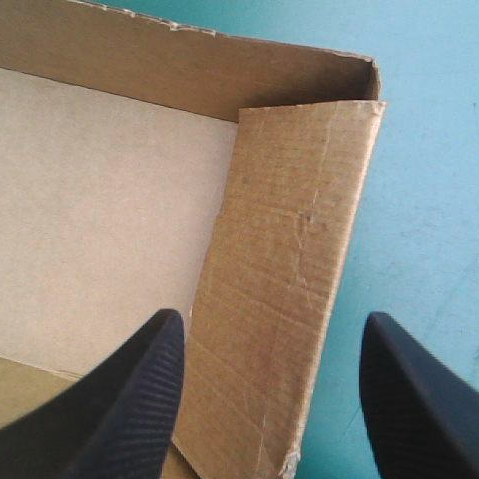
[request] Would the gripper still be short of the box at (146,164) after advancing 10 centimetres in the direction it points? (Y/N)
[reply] Y
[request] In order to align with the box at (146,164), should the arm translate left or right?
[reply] left
